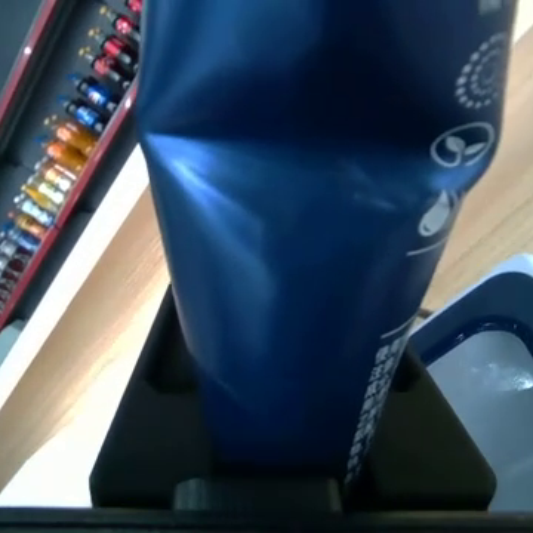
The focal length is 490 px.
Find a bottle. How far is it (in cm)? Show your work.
Pixel: (88, 86)
Endpoints: (72, 72), (114, 110)
Size in pixels = sqrt((114 - 72)**2 + (110 - 72)**2) = 57 px
Real size ~ 20.6 cm
Depth = focal length * real size / size in pixels = 490 * 20.6 / 57 = 177.1 cm
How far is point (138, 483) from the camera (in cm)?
6.6
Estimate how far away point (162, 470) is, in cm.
6.7
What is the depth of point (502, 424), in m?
0.13
